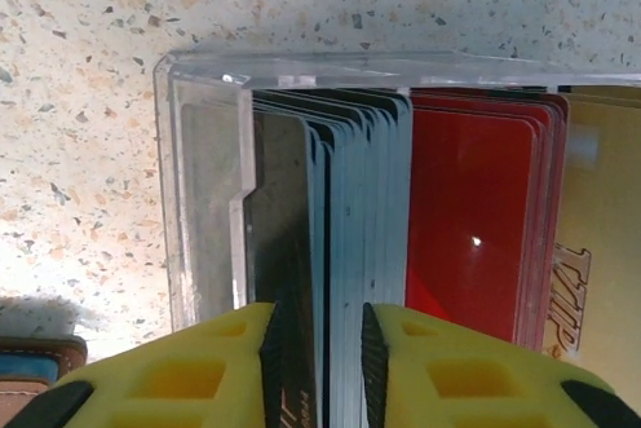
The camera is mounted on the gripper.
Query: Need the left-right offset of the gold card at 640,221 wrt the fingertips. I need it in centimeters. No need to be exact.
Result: My estimate is 6 cm to the right.
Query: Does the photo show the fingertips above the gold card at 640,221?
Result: No.
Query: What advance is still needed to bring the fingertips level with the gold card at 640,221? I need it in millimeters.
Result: 15 mm more.
